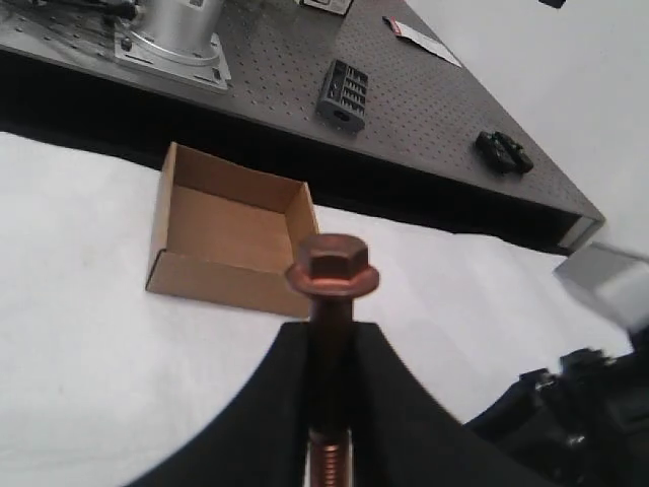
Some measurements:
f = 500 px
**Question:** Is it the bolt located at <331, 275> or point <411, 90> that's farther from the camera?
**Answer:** Point <411, 90>

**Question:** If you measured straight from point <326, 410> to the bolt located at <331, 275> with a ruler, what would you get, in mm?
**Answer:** Approx. 31 millimetres

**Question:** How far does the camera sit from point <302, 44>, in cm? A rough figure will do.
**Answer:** Approx. 86 centimetres

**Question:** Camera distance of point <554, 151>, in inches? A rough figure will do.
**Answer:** Approx. 42 inches

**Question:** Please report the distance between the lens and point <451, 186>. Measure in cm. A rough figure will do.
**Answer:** Approx. 76 centimetres

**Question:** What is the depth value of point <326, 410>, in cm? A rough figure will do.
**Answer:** Approx. 11 centimetres

